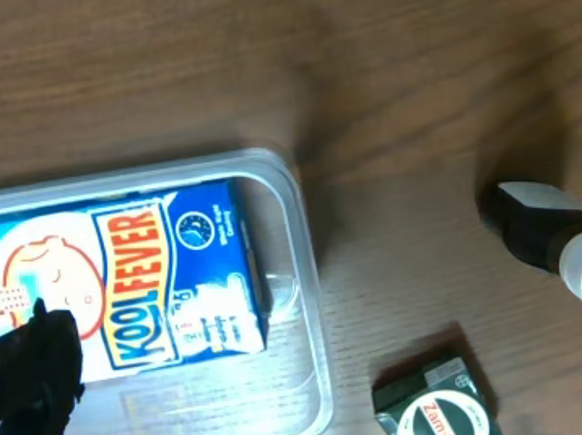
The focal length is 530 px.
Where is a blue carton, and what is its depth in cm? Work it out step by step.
Pixel: (134, 260)
Edge pixels: (76, 205), (104, 378)
Size in pixels = √((104 - 76)² + (378 - 205)²) = 175 px
True size ≈ 10.4 cm
Depth = focal length · true size / size in pixels = 530 · 10.4 / 175 = 31.5 cm
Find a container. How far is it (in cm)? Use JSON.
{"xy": [241, 403], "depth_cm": 34.7}
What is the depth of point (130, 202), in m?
0.291
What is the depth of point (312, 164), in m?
0.318
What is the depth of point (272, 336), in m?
0.339
